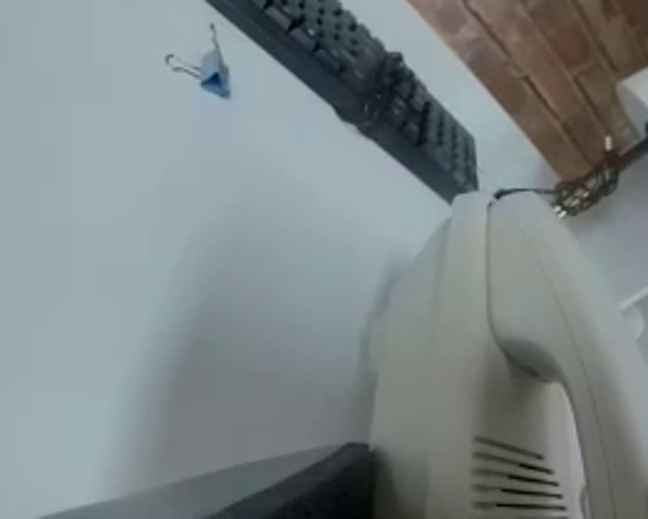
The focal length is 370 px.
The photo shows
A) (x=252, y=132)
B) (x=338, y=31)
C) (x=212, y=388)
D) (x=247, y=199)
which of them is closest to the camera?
(x=212, y=388)

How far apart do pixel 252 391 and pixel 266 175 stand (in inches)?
4.35

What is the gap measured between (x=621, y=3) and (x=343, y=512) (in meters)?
0.603

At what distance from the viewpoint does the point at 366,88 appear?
288mm

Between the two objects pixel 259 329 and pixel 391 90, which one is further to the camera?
pixel 391 90

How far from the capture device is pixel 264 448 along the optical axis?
0.457 ft

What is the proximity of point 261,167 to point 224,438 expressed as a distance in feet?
0.432

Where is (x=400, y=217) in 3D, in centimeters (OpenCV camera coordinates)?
(5.3, -3.0, 27.0)

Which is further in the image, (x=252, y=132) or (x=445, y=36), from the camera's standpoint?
(x=445, y=36)

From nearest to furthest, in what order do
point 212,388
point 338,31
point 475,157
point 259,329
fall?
point 212,388
point 259,329
point 338,31
point 475,157

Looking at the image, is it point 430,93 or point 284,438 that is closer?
point 284,438

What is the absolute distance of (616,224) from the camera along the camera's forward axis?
1.206 ft

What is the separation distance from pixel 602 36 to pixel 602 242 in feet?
0.989

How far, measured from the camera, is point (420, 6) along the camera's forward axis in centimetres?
41.9

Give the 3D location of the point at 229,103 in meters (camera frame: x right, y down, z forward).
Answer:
(-0.057, -0.085, 0.222)

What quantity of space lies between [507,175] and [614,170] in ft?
0.445

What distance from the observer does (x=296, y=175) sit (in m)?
0.226

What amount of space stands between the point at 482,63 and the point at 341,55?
0.890 feet

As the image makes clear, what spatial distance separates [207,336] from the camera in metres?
0.149

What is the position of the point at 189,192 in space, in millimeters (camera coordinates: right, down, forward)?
(-58, -28, 176)

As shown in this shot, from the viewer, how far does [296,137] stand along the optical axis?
243mm

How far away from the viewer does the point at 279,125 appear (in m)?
0.239

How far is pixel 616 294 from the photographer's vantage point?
1.090 ft
